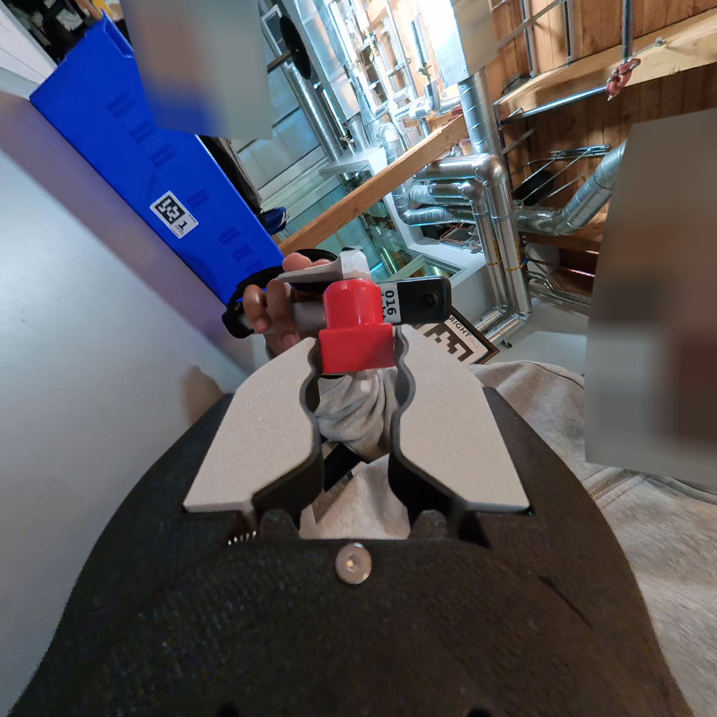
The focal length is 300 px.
The plain grey counter at <77, 349> and the square marker sticker at <174, 214> are 26.2 cm apart.
Looking through the camera, the square marker sticker at <174, 214> is about 34.0 cm away.
From where the picture was taken, the plain grey counter at <77, 349> is about 14.4 cm away.
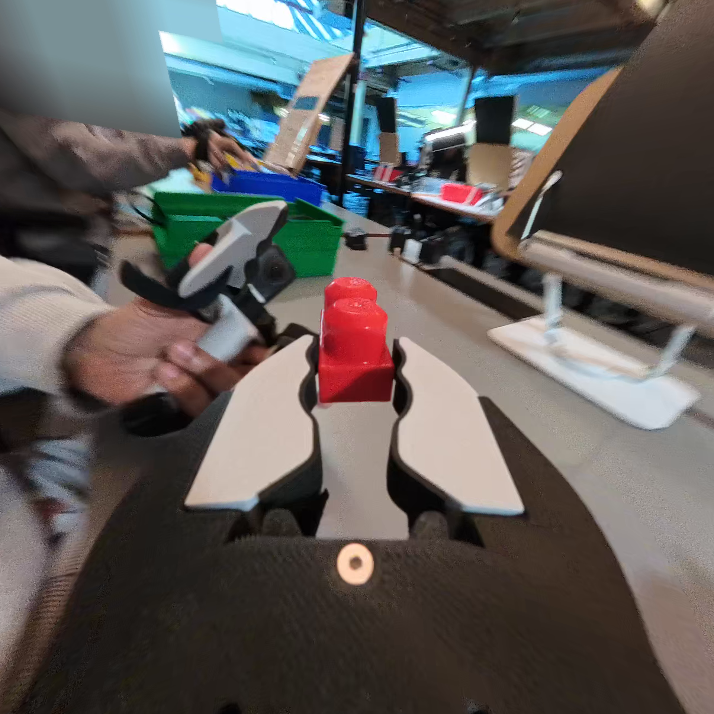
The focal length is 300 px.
The blue bin at <270, 185> and the green bin at <309, 239> are 43.3 cm apart.
Looking through the camera, the white stand at <598, 378> is about 39.6 cm away.
From where the picture was taken, the grey table at <483, 347> is about 43.5 cm away.
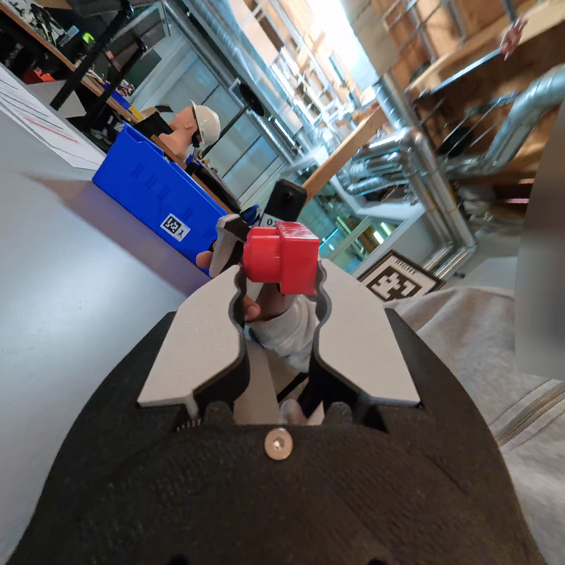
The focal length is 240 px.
The framed marker board at <397, 281> and the grey table at <61, 290> are 98.6 cm apart.
Looking through the camera, the grey table at <61, 290> is about 16.8 cm away.
From where the picture was taken, the framed marker board at <397, 281> is about 94.0 cm away.
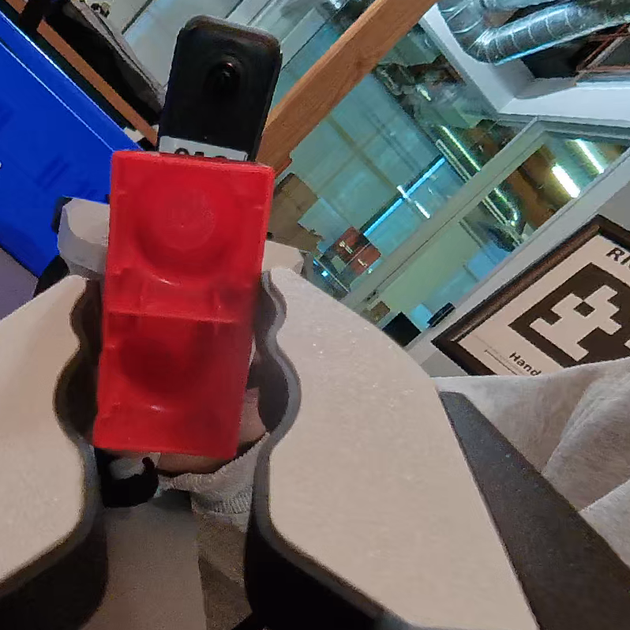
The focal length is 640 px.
The red toy brick at <180, 303> and the surface at <486, 513> are 7.1 cm apart.
Looking through the camera, the red toy brick at <180, 303> is about 12.6 cm away.
From where the picture was taken, the surface at <247, 454> is about 33.5 cm away.
